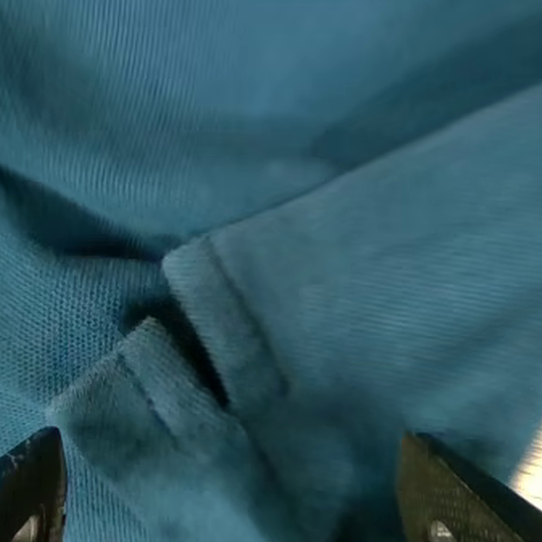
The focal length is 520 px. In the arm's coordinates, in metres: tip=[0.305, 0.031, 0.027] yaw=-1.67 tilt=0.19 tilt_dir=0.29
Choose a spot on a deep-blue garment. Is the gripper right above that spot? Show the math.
Deep-blue garment: at (224, 219)
Where the gripper would land: (251, 387)
Gap right in the image: about -0.008 m
Gap up in the image: about 0.036 m
Image right, in the arm's axes = (cos(yaw), sin(yaw)) = (cos(-1.67), sin(-1.67)) = (-0.099, -0.995)
Image up, in the arm's axes = (-sin(yaw), cos(yaw)) = (0.995, -0.099)
Move = gap right * image right + gap up * image up = -0.008 * (-0.099, -0.995) + 0.036 * (0.995, -0.099) = (0.037, 0.004) m
New position = tip + move = (0.305, 0.031) + (0.037, 0.004) = (0.342, 0.035) m
Distance to move = sqrt(0.037^2 + 0.004^2) = 0.037 m
Lined up (within 0.02 m)? 0.037 >= 0.02, so no
